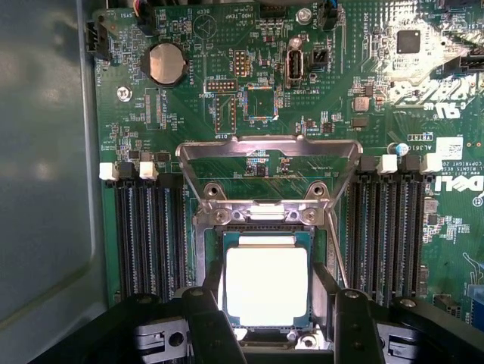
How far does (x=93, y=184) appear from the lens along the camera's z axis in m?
0.159

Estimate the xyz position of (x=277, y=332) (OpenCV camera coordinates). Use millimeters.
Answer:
(19, 79, 160)

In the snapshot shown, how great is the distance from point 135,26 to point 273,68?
75 mm

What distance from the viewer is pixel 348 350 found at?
7.4 cm

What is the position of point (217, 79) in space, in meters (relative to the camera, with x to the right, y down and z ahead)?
(-0.013, -0.055, 0.154)

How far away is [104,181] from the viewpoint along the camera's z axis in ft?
0.484

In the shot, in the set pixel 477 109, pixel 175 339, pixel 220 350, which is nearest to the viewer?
pixel 220 350

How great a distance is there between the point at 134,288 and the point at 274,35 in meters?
0.155

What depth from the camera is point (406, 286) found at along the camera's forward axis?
156mm

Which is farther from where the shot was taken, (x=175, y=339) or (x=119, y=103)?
(x=119, y=103)

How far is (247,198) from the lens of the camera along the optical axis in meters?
0.159

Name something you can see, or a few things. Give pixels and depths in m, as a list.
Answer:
- green motherboard (189, 113): 0.157 m
- cpu cover (269, 142): 0.140 m

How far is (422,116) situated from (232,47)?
0.337 feet

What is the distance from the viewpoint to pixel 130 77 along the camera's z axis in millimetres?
157

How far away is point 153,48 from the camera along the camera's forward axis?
14.9 centimetres

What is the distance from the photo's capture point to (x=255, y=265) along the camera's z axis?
154 millimetres

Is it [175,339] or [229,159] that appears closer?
[175,339]
